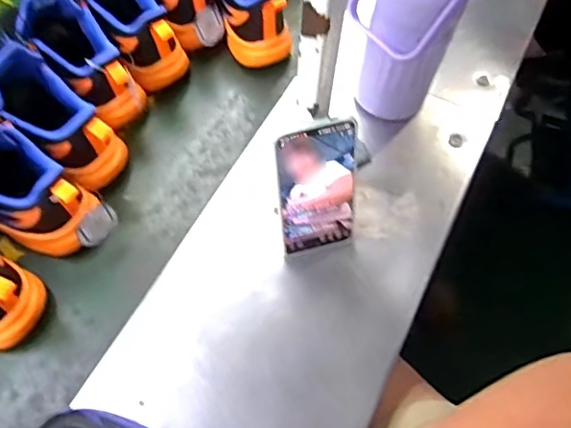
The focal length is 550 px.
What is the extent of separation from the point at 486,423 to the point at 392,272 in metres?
0.257

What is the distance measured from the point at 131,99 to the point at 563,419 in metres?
0.546

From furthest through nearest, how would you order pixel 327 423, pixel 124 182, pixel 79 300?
pixel 124 182
pixel 79 300
pixel 327 423

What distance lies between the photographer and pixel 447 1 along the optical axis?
0.495 m

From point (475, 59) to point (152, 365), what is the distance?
0.537m

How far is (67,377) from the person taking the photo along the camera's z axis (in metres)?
0.533

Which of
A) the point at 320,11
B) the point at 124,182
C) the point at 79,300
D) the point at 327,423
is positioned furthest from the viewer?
the point at 124,182

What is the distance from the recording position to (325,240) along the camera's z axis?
0.568 m

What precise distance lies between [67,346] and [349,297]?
287 millimetres

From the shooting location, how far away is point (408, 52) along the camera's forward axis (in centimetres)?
53.4

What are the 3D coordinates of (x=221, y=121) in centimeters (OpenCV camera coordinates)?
(-8.3, -11.9, 67.7)

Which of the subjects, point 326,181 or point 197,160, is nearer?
point 326,181

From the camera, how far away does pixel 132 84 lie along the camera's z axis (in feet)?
2.135

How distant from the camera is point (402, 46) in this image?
1.769 feet

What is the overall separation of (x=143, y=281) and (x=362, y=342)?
23.5cm

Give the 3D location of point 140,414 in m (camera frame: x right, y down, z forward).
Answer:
(-0.130, 0.174, 0.495)

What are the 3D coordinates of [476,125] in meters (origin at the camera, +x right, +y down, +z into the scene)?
(0.220, -0.107, 0.650)

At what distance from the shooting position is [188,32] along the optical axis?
2.261ft

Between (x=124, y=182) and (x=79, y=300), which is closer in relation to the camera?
(x=79, y=300)

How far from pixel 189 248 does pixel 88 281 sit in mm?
117

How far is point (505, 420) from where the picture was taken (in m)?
0.325

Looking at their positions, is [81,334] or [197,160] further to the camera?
[197,160]

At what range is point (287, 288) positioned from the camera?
0.562 m
